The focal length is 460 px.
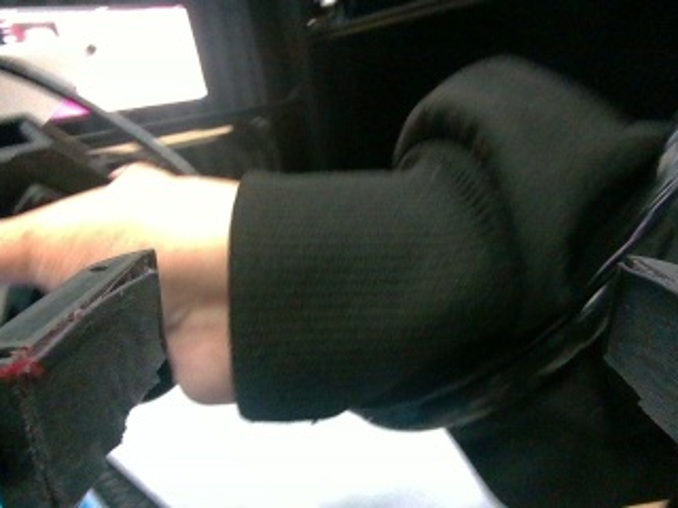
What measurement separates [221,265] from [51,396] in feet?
0.196

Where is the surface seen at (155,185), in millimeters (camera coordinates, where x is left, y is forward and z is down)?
(53, 132, -20)

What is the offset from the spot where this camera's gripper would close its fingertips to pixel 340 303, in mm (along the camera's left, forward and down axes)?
(10, 4, 6)

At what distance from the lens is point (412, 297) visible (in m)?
0.116

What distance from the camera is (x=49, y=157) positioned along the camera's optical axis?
0.511ft

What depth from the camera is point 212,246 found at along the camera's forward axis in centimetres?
11.8

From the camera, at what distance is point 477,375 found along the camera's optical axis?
0.130 meters

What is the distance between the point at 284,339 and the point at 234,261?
0.024 metres

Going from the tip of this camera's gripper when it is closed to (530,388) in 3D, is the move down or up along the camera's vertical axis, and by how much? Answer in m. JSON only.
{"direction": "down", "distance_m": 0.032}

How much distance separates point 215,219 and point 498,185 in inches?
2.97

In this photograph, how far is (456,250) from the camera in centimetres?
11.9

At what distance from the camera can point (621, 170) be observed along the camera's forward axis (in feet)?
0.411

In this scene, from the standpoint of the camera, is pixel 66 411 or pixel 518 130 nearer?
pixel 66 411

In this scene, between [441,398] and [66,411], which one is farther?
[441,398]

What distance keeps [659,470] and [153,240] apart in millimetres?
160

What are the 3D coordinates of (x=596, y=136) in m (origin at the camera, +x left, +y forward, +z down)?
(-0.072, 0.127, -0.033)

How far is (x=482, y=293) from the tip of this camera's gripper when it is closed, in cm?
2.7

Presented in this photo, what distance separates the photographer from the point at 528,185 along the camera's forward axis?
119 millimetres

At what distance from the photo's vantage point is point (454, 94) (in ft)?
0.445

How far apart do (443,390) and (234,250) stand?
0.233 feet

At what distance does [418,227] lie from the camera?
0.121m

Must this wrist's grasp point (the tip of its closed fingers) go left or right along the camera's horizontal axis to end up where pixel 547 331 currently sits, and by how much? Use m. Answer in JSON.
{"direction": "right", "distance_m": 0.046}

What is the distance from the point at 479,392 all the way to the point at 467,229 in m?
0.047

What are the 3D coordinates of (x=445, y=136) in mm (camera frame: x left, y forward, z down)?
(-32, 135, -35)
